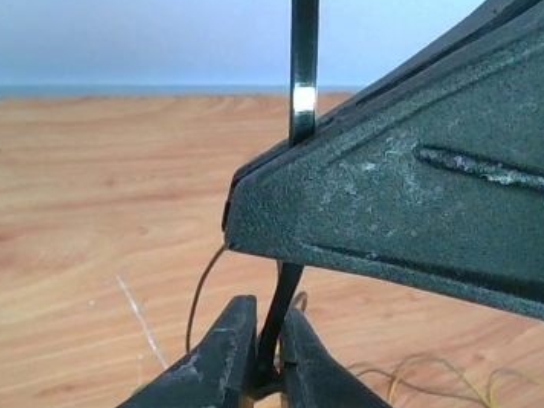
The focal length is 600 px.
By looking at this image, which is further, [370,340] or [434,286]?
[370,340]

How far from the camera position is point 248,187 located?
102mm

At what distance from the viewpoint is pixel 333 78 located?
0.72 metres

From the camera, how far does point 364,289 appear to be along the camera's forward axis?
54.3cm

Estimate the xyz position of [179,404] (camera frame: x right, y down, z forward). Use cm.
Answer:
(-1.3, 2.8, 8.2)

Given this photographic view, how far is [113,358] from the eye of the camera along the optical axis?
41.2 cm

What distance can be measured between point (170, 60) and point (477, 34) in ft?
1.65

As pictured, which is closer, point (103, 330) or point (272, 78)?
point (103, 330)

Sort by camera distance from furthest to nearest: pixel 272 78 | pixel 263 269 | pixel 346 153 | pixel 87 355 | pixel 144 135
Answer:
pixel 272 78, pixel 144 135, pixel 263 269, pixel 87 355, pixel 346 153

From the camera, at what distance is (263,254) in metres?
0.10

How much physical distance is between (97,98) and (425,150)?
19.33 inches

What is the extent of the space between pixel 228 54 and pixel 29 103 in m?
0.20

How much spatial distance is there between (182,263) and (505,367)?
0.32 metres

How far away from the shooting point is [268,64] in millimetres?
649

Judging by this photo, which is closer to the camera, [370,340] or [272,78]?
[370,340]

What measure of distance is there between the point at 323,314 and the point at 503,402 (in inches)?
7.40

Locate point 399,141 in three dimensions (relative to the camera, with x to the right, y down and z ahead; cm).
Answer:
(2.2, -1.1, 10.4)

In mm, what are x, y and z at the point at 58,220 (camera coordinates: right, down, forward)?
(-165, 13, 459)

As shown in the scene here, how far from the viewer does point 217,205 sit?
21.00 inches

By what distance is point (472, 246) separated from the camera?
112 mm

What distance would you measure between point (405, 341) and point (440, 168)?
17.64 inches

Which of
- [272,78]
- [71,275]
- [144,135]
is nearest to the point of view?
[71,275]

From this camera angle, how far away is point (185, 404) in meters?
0.08
